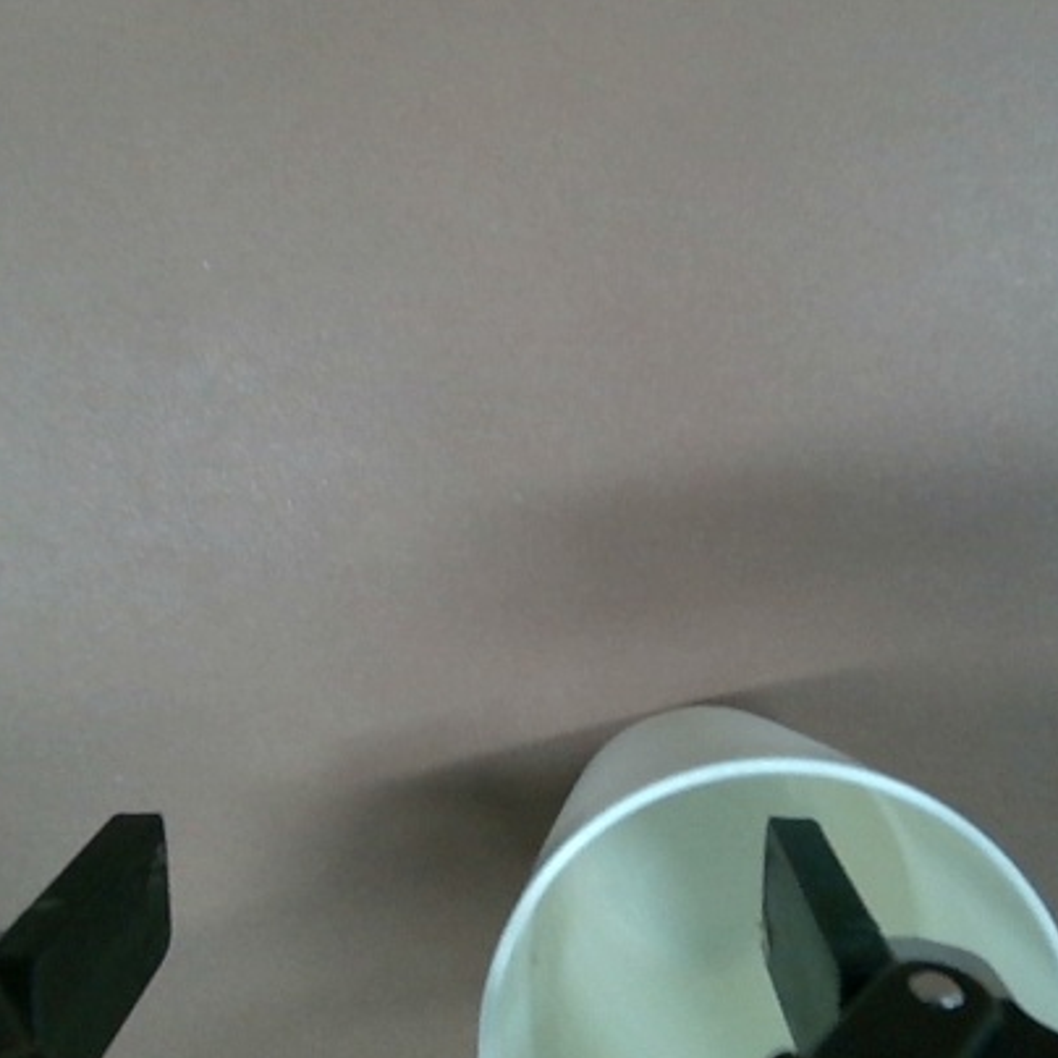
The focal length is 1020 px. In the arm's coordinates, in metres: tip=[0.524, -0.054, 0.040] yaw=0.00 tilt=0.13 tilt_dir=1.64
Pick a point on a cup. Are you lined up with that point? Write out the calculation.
Cup: at (629, 988)
Going straight down, the gripper lands at: (483, 799)
Offset right in the image ~ 0.029 m
Offset up in the image ~ -0.036 m
Image right, in the arm's axes = (cos(yaw), sin(yaw)) = (cos(0.00), sin(0.00)) = (1.000, 0.000)
Image up, in the arm's axes = (-sin(yaw), cos(yaw)) = (0.000, 1.000)
Move = offset right * image right + offset up * image up = 0.029 * (1.000, 0.000) + (-0.036) * (0.000, 1.000) = (0.029, -0.036) m
Goal = tip + move = (0.524, -0.054) + (0.029, -0.036) = (0.553, -0.090) m
Distance to move = sqrt(0.029**2 + (-0.036)**2) = 0.046 m
Lined up (within 0.02 m)? 0.046 >= 0.02, so no
